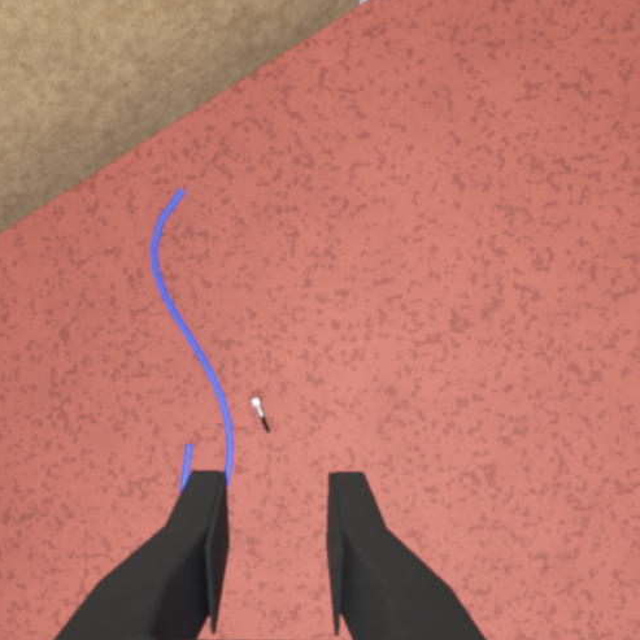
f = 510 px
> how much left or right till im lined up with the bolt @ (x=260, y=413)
0.7 inches to the left
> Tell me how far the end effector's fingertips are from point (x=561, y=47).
~17.3 inches
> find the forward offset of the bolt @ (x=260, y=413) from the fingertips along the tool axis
~9.7 inches
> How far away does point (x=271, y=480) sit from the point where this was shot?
~15.9 inches
